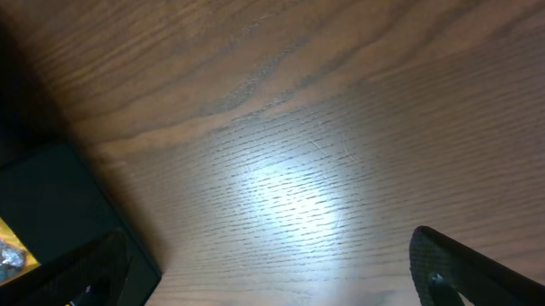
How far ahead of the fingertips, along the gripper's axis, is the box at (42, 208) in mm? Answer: ~108 mm.
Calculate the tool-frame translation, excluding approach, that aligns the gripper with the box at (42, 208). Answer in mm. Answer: Left 171 mm; down 67 mm.
